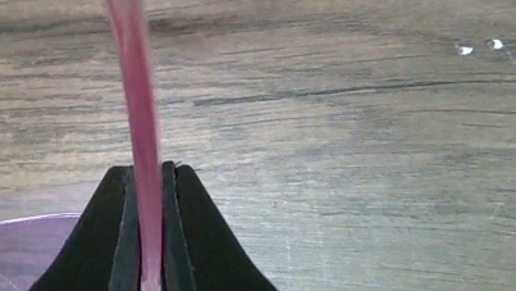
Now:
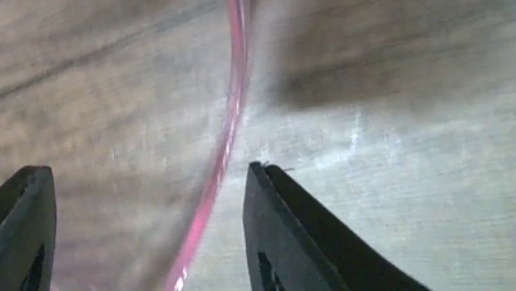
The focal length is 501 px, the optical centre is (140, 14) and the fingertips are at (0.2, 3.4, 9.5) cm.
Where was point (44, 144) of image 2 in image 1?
[222, 154]
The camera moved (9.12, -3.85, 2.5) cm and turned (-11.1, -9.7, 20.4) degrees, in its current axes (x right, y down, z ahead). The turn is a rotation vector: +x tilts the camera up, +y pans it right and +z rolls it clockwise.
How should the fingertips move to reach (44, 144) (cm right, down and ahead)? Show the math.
Same point in image 1: (222, 154)
Lens distortion: small
With the camera's turn undone = (222, 154) rotated by (11.1, 9.7, -20.4) degrees = (335, 7)
Disparity in x = 335 − 44 = 291 px
Pixels from centre = 335 − 140 = 195 px
Depth = (focal length × move right − pixels from centre × move ahead) / disparity = (501 × 9.12 − 195 × 2.5) / 291 = (4569.12 − 487.5) / 291 = 4081.62 / 291 = 14.0 cm
Right of the camera = (x − centre x) × depth / focal length = (44 − 140) × 14.0 / 501 = -2.7 cm
Down from the camera = (y − centre y) × depth / focal length = (144 − 14) × 14.0 / 501 = 3.6 cm
Offset = (right, down, depth) − fingertips = (-2.7, 3.6, 14.0) − (0.2, 3.4, 9.5) = (-2.9, 0.2, 4.5) cm
Between the fingers? no
